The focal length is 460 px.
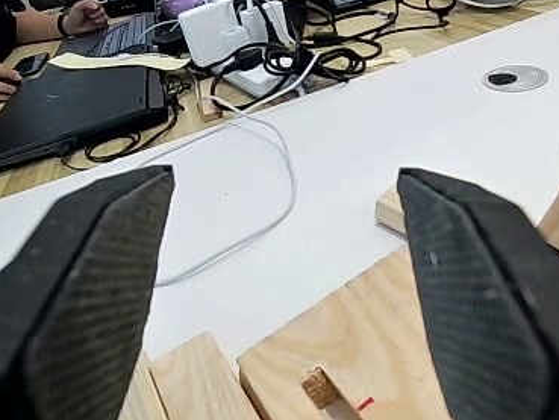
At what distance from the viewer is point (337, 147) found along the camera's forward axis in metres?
0.418

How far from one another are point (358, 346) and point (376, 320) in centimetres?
1.7

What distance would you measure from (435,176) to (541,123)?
13.66 inches

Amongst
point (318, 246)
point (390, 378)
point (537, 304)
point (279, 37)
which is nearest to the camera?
point (537, 304)

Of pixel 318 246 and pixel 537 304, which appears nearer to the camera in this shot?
pixel 537 304

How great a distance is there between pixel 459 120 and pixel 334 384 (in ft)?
0.933

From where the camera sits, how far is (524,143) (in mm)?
359

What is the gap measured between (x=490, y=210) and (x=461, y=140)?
339 mm

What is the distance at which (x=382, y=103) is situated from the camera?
46.3cm

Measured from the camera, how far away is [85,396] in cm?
6.8

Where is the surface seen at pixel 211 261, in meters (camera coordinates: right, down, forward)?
(-0.049, 0.036, 0.335)

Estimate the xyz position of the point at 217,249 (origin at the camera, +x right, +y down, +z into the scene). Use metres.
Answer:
(-0.046, 0.028, 0.344)

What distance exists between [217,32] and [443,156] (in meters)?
0.371

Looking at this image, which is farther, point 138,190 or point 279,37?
point 279,37

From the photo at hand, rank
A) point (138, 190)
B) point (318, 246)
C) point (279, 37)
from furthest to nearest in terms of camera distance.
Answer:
point (279, 37), point (318, 246), point (138, 190)

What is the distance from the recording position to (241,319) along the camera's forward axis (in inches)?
11.28

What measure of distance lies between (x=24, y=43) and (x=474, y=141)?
46.82 inches

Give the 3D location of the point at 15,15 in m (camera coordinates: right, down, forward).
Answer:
(-0.673, -0.495, 1.145)

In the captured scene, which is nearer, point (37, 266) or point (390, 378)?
point (37, 266)

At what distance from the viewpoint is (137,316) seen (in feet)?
0.276

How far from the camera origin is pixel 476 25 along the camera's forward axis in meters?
0.596

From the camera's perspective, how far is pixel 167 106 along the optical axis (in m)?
0.589

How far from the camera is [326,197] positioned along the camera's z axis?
36.3cm
